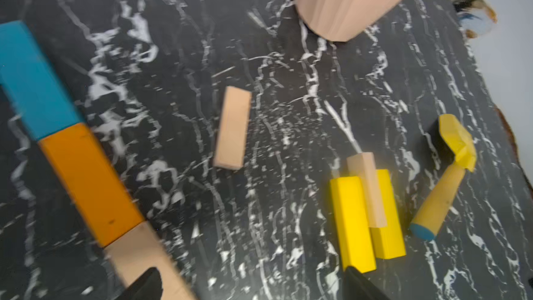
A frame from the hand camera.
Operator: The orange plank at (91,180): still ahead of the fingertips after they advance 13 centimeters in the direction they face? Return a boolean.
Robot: false
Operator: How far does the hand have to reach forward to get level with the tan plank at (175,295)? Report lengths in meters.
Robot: 0.031 meters
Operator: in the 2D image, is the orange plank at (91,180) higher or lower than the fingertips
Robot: higher
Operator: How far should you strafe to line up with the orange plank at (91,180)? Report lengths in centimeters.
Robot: left: 12.0 centimeters
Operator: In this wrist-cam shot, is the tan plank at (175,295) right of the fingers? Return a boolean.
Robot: false
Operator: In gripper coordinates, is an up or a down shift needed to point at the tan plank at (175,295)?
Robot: down
